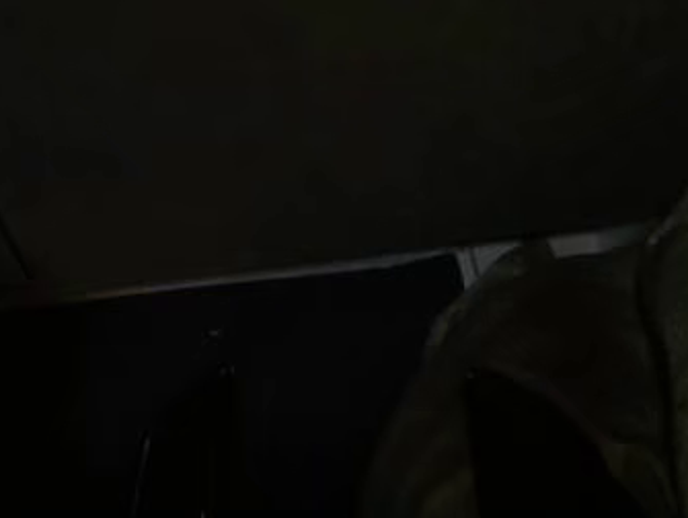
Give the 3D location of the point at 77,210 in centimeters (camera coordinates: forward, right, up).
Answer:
(54.0, -17.9, 3.3)

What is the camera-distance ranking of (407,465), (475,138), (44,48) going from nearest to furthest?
1. (44,48)
2. (407,465)
3. (475,138)

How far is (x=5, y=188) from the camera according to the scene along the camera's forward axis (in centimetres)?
48.9

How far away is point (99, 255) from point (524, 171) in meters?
0.34

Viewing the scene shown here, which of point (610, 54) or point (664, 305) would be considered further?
point (610, 54)

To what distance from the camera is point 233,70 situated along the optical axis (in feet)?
1.38

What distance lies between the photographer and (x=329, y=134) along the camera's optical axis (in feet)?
1.68

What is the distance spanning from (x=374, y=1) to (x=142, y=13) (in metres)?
0.11

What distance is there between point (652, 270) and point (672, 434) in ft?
0.29

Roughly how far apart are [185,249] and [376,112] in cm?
23.3

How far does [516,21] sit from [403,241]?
1.107 ft

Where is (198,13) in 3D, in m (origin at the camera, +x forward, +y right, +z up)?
(0.369, -0.066, 0.111)

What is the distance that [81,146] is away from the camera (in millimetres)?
460

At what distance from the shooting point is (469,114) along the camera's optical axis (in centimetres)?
52.7

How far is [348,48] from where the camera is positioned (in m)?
0.42

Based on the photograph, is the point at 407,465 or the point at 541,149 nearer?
the point at 407,465

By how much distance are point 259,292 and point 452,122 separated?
0.33 m

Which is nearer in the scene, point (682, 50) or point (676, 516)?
point (676, 516)

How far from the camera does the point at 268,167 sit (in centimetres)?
54.0

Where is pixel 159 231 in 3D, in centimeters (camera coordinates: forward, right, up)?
(60.7, -13.8, 2.1)

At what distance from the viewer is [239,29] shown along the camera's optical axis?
388 millimetres

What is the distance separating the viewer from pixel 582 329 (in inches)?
18.60

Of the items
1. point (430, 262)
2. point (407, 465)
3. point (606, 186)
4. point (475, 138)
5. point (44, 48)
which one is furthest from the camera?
point (430, 262)
